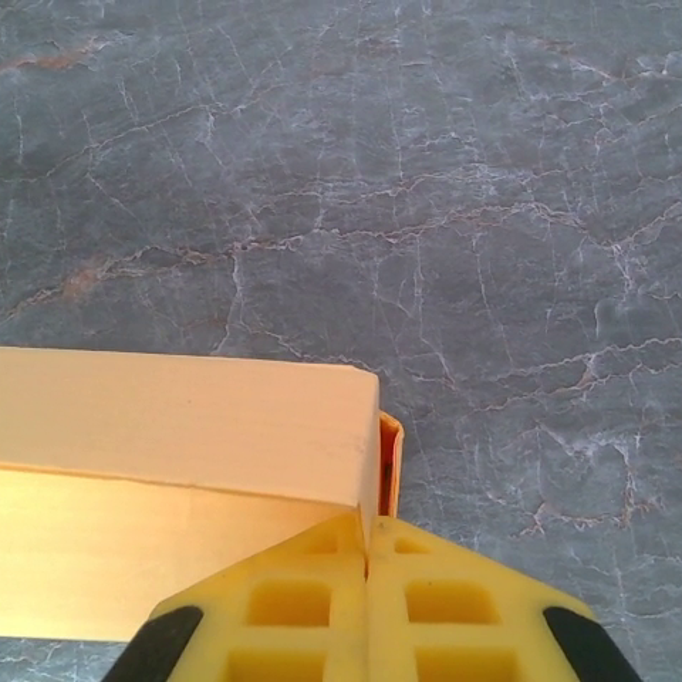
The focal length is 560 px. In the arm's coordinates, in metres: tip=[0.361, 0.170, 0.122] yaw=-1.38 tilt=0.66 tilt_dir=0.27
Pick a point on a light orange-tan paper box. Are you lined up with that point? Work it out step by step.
Light orange-tan paper box: pixel (85, 483)
Where the gripper would land if lowered straight down: (392, 495)
Offset right in the picture: about -0.042 m
Offset up in the picture: about 0.011 m
Picture right, in the arm's axes = (cos(yaw), sin(yaw)) = (cos(-1.38), sin(-1.38)) = (0.190, -0.982)
Picture up, in the arm's axes = (-sin(yaw), cos(yaw)) = (0.982, 0.190)
Move = offset right * picture right + offset up * picture up = -0.042 * (0.190, -0.982) + 0.011 * (0.982, 0.190) = (0.003, 0.043) m
Target = tip + move = (0.361, 0.170) + (0.003, 0.043) = (0.364, 0.213) m
Distance to move = sqrt(0.003^2 + 0.043^2) = 0.043 m
Lined up (within 0.02 m)? 0.043 >= 0.02, so no
